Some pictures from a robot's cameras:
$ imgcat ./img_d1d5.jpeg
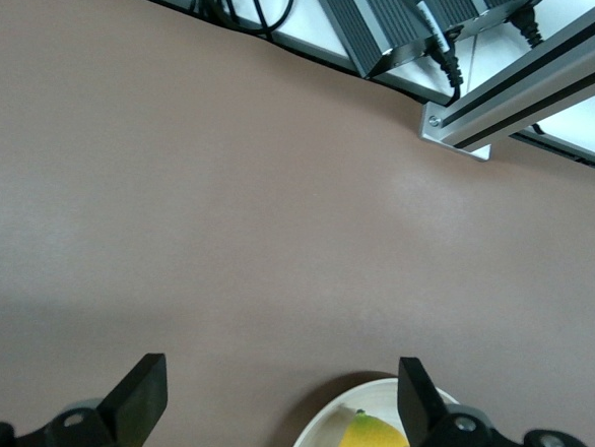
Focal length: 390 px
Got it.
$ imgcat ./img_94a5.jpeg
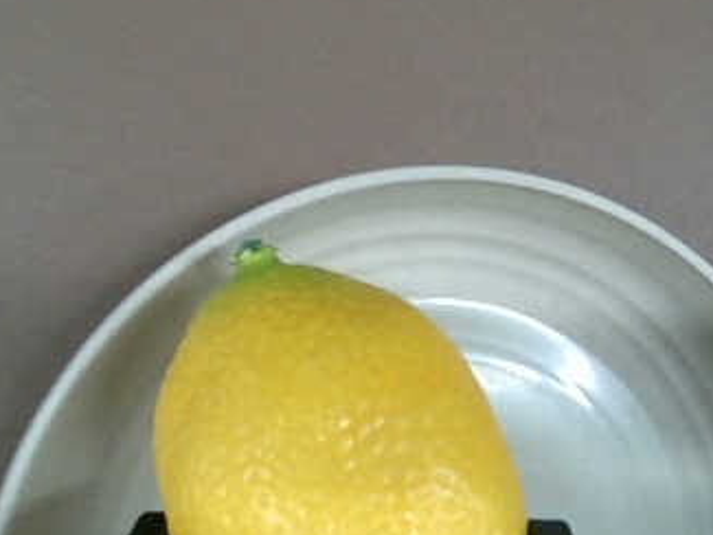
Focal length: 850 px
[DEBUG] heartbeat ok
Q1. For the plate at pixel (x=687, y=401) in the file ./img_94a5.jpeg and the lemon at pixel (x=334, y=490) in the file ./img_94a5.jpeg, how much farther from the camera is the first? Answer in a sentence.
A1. Taking the lemon at pixel (x=334, y=490) in the file ./img_94a5.jpeg as the reference, the plate at pixel (x=687, y=401) in the file ./img_94a5.jpeg is farther away by 8.4 cm.

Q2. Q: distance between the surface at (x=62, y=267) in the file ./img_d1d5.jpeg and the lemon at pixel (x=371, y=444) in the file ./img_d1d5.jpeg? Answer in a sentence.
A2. The actual distance between the surface at (x=62, y=267) in the file ./img_d1d5.jpeg and the lemon at pixel (x=371, y=444) in the file ./img_d1d5.jpeg is close to 26.7 cm.

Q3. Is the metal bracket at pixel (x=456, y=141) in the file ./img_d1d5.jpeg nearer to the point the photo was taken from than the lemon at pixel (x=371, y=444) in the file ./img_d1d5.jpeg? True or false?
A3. false

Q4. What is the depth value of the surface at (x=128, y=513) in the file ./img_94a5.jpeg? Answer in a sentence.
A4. The estimated depth of the surface at (x=128, y=513) in the file ./img_94a5.jpeg from the camera is 18.5 cm.

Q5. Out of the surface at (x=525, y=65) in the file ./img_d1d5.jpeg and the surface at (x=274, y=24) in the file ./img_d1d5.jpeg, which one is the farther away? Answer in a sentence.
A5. Checking the surface at (x=525, y=65) in the file ./img_d1d5.jpeg against the surface at (x=274, y=24) in the file ./img_d1d5.jpeg, the farther from the camera turns out to be the surface at (x=274, y=24) in the file ./img_d1d5.jpeg.

